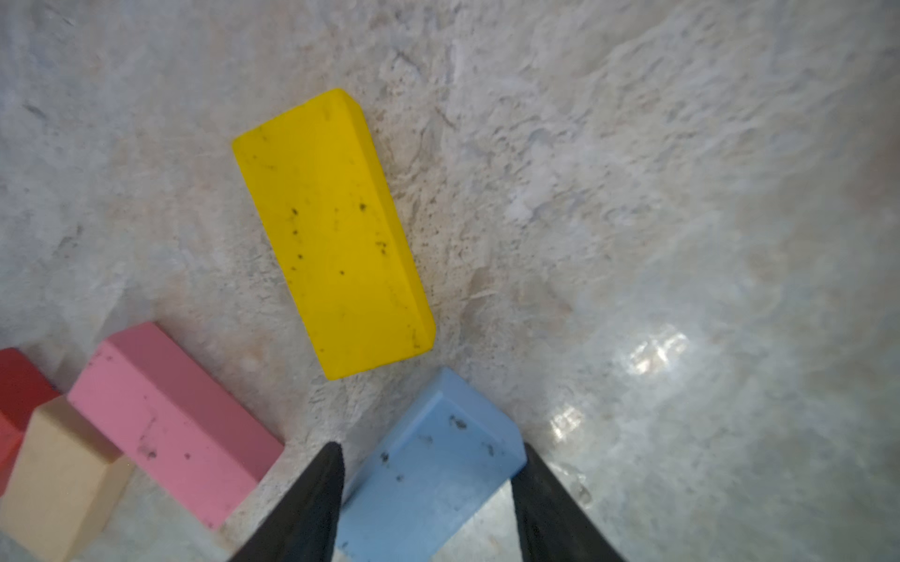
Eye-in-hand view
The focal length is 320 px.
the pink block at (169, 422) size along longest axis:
60 mm
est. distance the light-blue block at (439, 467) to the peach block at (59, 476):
130 mm
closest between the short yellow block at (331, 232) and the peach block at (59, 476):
The short yellow block
